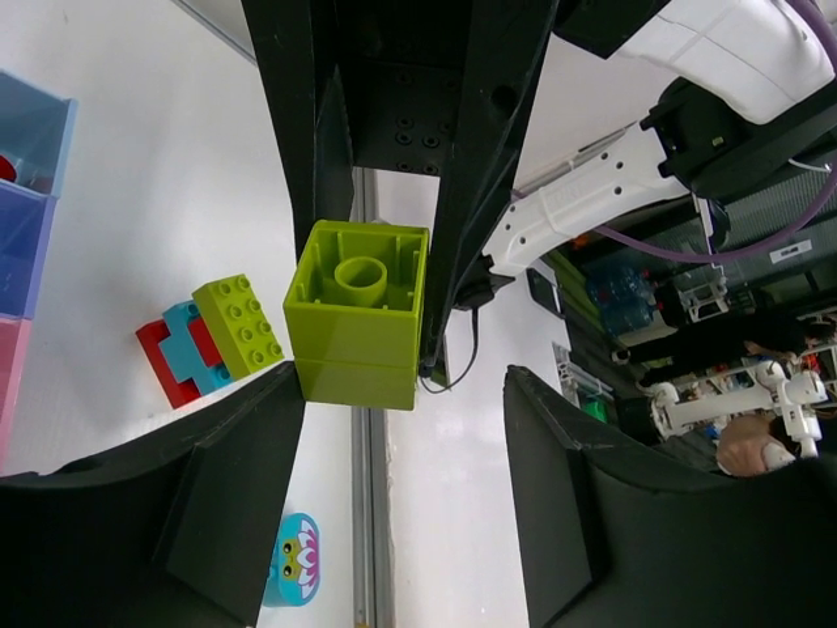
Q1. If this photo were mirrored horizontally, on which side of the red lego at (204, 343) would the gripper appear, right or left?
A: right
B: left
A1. B

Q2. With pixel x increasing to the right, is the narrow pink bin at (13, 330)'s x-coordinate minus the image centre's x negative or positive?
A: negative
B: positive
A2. A

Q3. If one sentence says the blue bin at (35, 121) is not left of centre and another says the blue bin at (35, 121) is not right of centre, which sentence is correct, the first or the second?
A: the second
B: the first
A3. A

